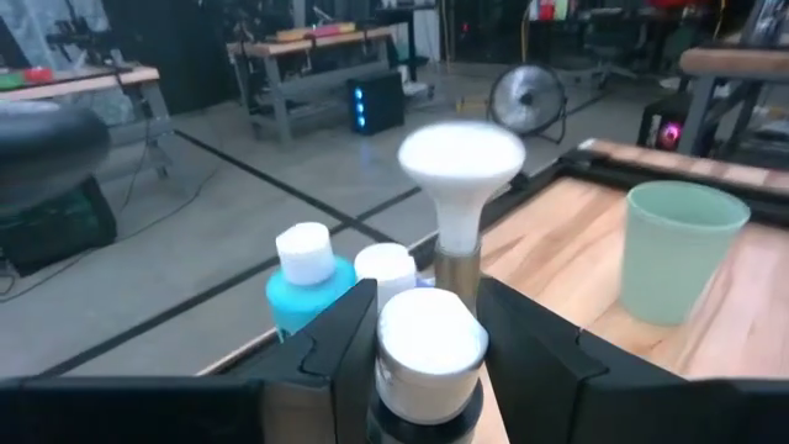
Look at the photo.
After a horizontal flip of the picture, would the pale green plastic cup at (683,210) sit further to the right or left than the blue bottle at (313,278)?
left

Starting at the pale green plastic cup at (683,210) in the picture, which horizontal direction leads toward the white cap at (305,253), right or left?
left

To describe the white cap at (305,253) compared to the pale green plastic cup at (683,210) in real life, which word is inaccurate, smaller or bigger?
bigger

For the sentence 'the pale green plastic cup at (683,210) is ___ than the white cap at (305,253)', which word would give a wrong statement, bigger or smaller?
smaller

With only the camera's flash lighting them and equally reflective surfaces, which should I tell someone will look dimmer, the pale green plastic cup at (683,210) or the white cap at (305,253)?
the pale green plastic cup

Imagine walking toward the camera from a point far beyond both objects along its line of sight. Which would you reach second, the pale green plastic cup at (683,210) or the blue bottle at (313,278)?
the blue bottle

